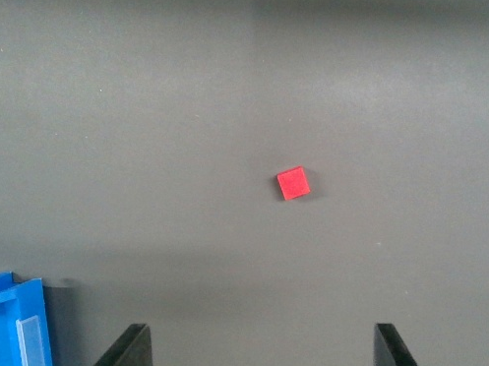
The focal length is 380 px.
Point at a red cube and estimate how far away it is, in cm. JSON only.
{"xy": [293, 182], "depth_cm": 53.3}
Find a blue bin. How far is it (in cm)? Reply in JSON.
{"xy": [7, 358], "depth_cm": 59.6}
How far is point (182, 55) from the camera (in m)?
0.528
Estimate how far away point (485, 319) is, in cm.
57.5
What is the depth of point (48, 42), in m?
0.529
